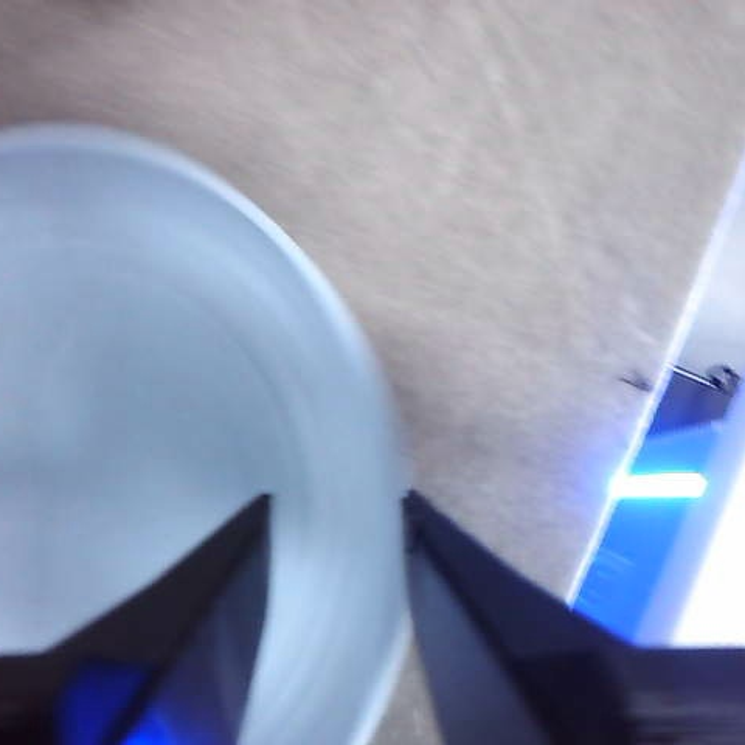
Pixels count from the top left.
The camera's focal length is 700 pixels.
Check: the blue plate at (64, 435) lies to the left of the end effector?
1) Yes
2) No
1

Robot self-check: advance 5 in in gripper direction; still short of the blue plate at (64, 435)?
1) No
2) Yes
1

